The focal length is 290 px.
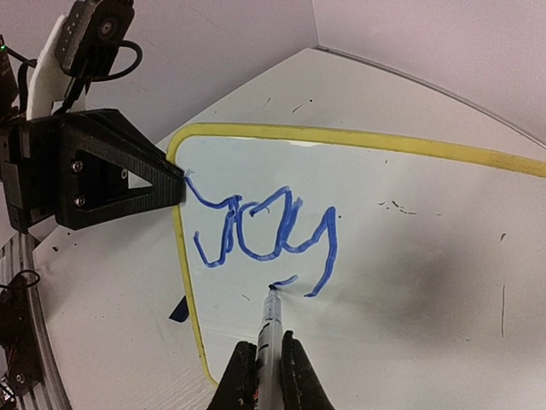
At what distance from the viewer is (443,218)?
10.2 centimetres

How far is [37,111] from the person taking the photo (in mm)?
136

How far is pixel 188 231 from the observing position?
6.45 inches

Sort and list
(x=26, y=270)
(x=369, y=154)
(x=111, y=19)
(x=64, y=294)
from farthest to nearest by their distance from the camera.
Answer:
1. (x=26, y=270)
2. (x=64, y=294)
3. (x=111, y=19)
4. (x=369, y=154)

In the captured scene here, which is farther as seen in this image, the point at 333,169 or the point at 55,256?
the point at 55,256

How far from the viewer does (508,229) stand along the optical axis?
0.294ft

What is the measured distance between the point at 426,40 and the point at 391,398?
0.531 m

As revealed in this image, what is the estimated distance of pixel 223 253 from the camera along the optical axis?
15.8cm

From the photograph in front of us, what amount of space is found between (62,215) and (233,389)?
0.143 m

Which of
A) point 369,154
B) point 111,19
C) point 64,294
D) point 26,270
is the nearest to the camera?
point 369,154

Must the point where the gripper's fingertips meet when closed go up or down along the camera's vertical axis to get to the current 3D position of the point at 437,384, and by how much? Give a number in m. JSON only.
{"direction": "down", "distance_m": 0.053}

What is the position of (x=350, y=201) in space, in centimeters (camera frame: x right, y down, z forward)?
(3.4, -0.2, 11.7)

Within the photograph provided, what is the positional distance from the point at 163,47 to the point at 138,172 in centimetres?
39.8

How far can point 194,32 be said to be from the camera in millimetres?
447

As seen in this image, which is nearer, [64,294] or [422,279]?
[422,279]

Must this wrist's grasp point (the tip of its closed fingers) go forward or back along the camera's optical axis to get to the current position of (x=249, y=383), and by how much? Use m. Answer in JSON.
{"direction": "back", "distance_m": 0.025}

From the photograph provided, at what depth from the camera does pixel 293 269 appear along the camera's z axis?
142 millimetres

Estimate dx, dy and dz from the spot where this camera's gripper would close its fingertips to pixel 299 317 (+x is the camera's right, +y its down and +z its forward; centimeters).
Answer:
(1.6, 1.0, 5.9)

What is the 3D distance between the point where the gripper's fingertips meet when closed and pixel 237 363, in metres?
0.021

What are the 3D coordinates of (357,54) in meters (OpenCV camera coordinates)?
(0.198, -0.331, 0.565)

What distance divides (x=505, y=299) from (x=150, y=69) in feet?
1.737

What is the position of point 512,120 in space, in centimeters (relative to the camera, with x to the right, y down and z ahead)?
(41.3, -14.4, 36.0)

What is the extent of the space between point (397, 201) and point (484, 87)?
45.8 cm

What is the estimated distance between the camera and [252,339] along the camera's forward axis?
17.7 cm

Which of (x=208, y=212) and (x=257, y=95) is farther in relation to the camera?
(x=257, y=95)

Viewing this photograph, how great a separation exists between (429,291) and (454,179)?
52mm

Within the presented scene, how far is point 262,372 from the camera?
0.077 m
